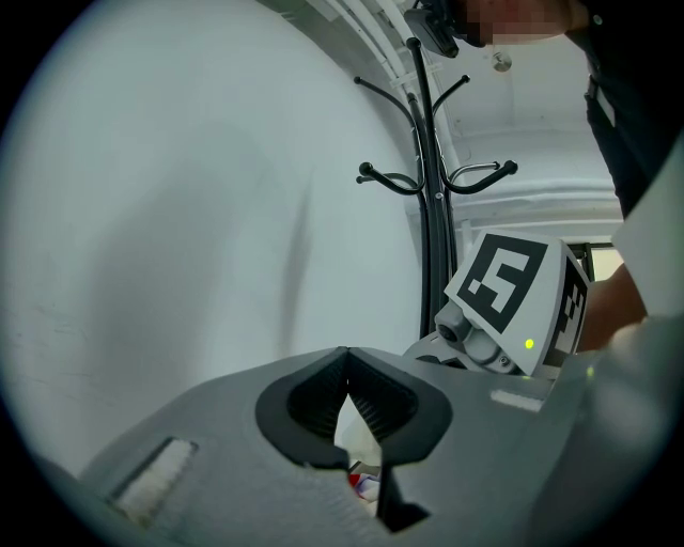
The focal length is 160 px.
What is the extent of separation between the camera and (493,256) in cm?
9.0

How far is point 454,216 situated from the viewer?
1.283 metres

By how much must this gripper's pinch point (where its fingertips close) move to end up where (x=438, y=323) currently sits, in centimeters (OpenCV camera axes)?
(6.6, -1.2, 0.3)

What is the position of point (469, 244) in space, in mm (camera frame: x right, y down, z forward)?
(1141, -236, 1247)

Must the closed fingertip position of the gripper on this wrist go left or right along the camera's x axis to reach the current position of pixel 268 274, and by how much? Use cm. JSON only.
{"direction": "left", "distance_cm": 20.3}

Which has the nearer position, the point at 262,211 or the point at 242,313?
the point at 242,313

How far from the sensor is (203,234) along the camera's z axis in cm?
27.5

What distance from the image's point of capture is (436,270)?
0.212 m

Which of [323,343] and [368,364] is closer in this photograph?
[368,364]

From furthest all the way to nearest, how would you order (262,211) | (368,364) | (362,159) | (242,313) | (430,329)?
(362,159), (262,211), (242,313), (430,329), (368,364)

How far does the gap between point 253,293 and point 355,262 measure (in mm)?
444

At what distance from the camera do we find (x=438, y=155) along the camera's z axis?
0.238 metres

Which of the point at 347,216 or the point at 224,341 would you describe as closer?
the point at 224,341

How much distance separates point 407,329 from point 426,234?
1.247 metres

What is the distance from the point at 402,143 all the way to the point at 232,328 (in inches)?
84.97

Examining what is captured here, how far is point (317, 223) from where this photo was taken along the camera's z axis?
1.767 ft

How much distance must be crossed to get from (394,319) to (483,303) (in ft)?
3.422

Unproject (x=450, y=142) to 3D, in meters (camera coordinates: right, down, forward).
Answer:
(1.046, -1.256, 1.172)

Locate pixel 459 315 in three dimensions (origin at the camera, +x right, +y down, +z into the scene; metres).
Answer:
(0.082, 0.032, 0.099)

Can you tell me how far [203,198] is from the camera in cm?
26.9

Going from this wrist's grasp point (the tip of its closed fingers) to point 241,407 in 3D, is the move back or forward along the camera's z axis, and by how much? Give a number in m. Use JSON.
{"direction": "back", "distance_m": 0.069}

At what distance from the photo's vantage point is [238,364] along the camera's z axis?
31.7cm

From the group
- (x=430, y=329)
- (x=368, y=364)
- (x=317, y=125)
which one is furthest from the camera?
(x=317, y=125)

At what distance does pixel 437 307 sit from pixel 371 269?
617 millimetres

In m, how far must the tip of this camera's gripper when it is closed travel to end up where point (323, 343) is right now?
0.483

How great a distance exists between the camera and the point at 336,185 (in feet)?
2.019

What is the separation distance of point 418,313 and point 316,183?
1.518 metres
